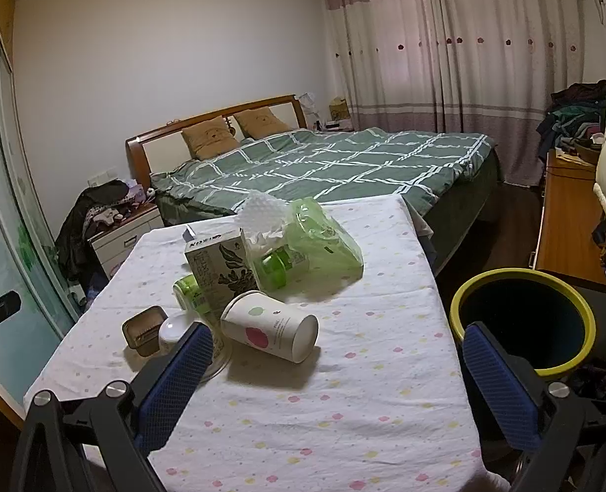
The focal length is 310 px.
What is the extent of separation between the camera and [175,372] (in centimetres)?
8.9

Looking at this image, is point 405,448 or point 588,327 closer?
point 405,448

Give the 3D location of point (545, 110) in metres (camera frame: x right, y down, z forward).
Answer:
(2.129, -1.228, 1.868)

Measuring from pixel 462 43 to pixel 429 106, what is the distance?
2.578ft

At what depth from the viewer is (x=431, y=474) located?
170mm

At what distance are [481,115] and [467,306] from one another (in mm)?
2761

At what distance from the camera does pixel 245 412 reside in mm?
262

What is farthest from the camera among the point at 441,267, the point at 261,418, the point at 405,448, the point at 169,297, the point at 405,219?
the point at 441,267

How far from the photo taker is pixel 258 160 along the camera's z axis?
90.21 inches

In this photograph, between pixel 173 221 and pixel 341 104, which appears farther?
pixel 341 104

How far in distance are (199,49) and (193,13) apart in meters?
0.402

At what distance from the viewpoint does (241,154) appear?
2327mm

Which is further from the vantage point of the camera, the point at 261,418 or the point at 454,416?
the point at 261,418

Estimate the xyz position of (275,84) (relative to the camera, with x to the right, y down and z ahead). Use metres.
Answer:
(-0.334, -1.721, 2.936)

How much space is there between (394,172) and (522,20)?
7.463 feet

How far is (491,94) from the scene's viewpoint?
2.193 m

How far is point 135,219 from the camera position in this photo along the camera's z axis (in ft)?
6.292

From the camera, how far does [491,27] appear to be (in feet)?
6.056

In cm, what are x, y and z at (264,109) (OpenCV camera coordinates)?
(-40.2, -134.7, 278.5)

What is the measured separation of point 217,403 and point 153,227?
204.1 cm

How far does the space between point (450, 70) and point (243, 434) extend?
3.204 meters

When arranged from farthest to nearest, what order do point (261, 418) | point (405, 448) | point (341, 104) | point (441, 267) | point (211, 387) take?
point (341, 104) → point (441, 267) → point (211, 387) → point (261, 418) → point (405, 448)

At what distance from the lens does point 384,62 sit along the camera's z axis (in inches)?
110.68
